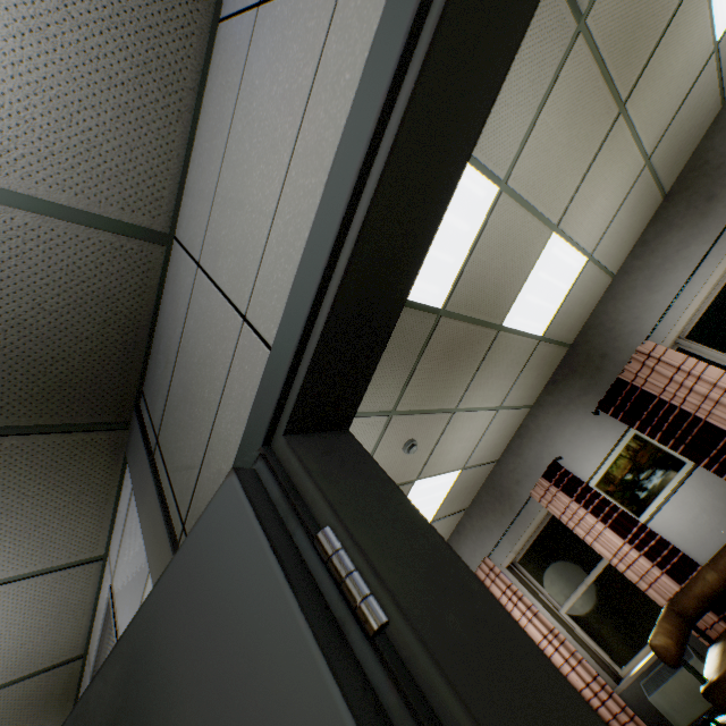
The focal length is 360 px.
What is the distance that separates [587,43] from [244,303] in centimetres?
303

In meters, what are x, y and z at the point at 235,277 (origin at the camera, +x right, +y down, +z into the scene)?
(-0.38, -0.26, 1.09)

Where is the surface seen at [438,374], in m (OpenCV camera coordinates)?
(0.71, 0.11, 3.41)

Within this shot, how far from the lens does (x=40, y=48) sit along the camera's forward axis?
1.13 metres

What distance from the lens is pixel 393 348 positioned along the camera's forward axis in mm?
2840

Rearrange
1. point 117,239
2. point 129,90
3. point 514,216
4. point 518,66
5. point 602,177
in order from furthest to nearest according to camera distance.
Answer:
point 602,177 → point 514,216 → point 518,66 → point 117,239 → point 129,90

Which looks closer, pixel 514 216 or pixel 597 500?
pixel 514 216

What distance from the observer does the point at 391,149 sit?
0.63 metres

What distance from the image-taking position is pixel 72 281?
1.47 metres

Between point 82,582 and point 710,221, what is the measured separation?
6.55 meters

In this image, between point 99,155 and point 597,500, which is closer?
point 99,155

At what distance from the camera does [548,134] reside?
263 cm

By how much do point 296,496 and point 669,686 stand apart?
571 cm

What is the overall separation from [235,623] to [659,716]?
6.06 metres

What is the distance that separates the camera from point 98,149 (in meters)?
1.32

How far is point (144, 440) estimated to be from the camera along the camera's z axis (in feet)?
5.57

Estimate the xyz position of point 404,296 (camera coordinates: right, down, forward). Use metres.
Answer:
(0.10, -0.15, 0.84)

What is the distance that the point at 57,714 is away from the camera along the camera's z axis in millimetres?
2725

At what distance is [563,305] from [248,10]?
4.09 m

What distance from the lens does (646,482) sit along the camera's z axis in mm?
4281

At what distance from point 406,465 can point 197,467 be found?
3.03 meters

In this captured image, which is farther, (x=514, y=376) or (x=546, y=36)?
(x=514, y=376)

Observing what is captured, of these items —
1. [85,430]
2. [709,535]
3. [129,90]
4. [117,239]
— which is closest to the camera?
[129,90]
